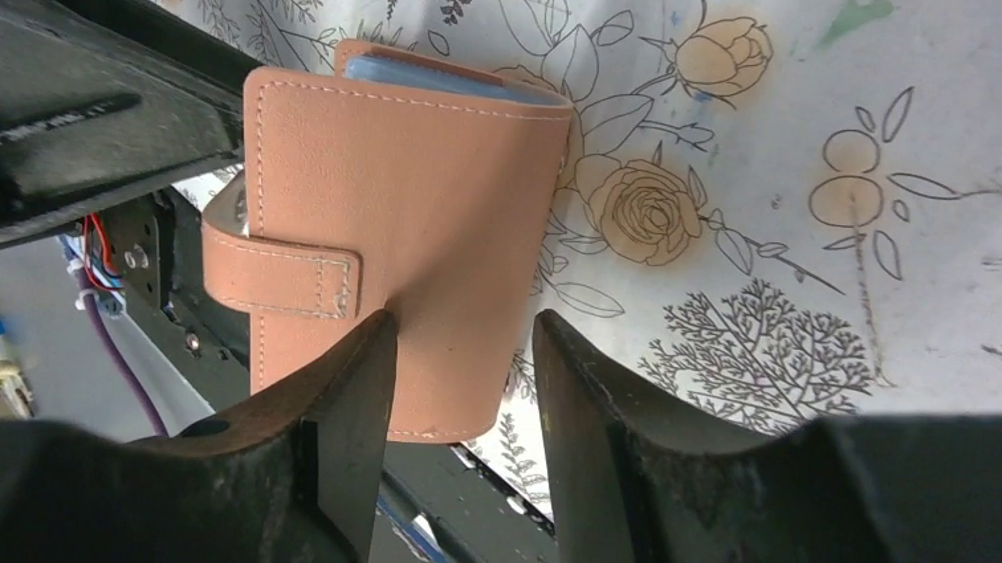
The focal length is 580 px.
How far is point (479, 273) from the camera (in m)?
0.14
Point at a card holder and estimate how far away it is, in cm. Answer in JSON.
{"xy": [392, 188], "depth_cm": 13.0}
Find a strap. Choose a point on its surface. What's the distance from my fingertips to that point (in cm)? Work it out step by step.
Where the fingertips would meet: at (463, 322), depth ≈ 14.9 cm
Strap: at (290, 278), depth ≈ 13.7 cm
Ahead = object depth - fingertip depth = 13.7 - 14.9 = -1.2 cm
Right of the fingertips ≈ -4.1 cm
Down from the fingertips ≈ -1.2 cm
Total distance = sqrt(ahead^2 + right^2 + down^2) = sqrt((-1.2)^2 + (-4.1)^2 + (-1.2)^2) = 4.4 cm
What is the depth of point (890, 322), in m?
0.12
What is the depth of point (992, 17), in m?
0.10
